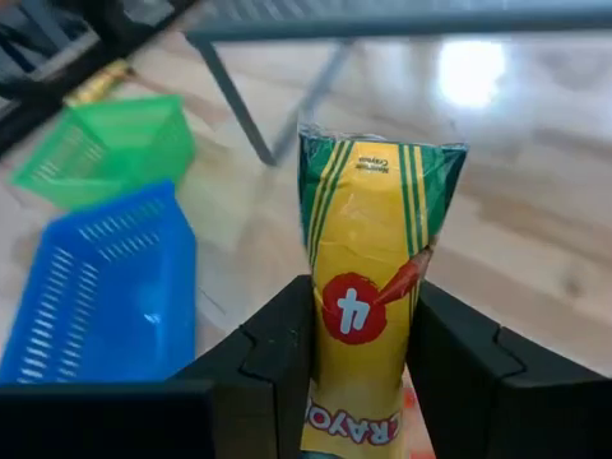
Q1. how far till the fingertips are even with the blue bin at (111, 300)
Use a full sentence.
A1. The forward offset of the blue bin at (111, 300) from the gripper's fingertips along the tool axis is 19.5 cm.

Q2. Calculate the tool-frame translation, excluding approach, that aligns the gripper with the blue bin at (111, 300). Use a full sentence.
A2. In the gripper's frame, pointing the fingers straight at the blue bin at (111, 300) calls for a shift of 18.2 cm left and 11.6 cm down.

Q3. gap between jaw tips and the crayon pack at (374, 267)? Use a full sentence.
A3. The straight-line distance between the gripper tips and the crayon pack at (374, 267) is 3.0 cm.

